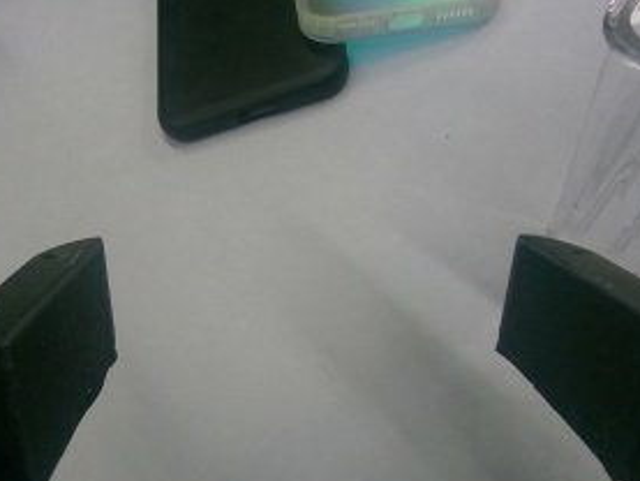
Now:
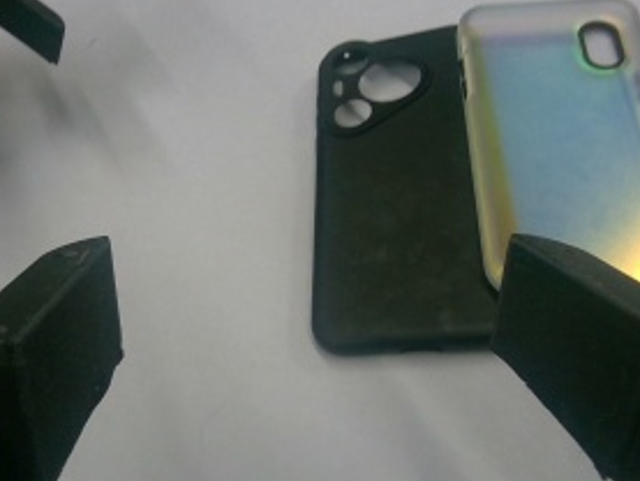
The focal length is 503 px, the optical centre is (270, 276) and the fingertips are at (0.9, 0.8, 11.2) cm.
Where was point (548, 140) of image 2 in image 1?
out of view
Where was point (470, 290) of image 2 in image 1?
[290, 47]
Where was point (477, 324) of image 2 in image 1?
[297, 72]
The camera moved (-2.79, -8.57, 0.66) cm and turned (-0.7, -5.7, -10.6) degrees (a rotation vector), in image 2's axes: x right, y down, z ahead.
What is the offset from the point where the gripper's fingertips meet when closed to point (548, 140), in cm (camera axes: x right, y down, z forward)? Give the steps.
Match in image 1: out of view, so can't triangulate
Depth by eye: about 20.3 cm
Right of the camera = (x - centre x) * depth / focal length = (548 - 270) * 20.3 / 503 = 11.2 cm
Down from the camera = (y - centre y) * depth / focal length = (140 - 276) * 20.3 / 503 = -5.5 cm
Offset = (right, down, depth) - fingertips = (11.2, -5.5, 20.3) - (0.9, 0.8, 11.2) = (10.3, -6.3, 9.1) cm
Between the fingers? no
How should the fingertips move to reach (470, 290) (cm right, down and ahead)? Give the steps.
Match in image 1: (290, 47)
Lens distortion: small
Corrected for the turn = (290, 47) rotated by (0.7, 5.7, 10.6) degrees = (384, 49)
Parallax in y = 49 - 290 = -241 px
Pixels from centre = 49 - 276 = -227 px
Depth = (focal length * move down - pixels from centre * move ahead) / parallax = (503 * (-8.57) - (-227) * 0.66) / (-241) = (-4310.71 - (-149.82)) / (-241) = -4160.89 / (-241) = 17.3 cm
Right of the camera = (x - centre x) * depth / focal length = (470 - 270) * 17.3 / 503 = 6.9 cm
Down from the camera = (y - centre y) * depth / focal length = (290 - 276) * 17.3 / 503 = 0.5 cm
Offset = (right, down, depth) - fingertips = (6.9, 0.5, 17.3) - (0.9, 0.8, 11.2) = (6.0, -0.3, 6.1) cm
Between the fingers? no
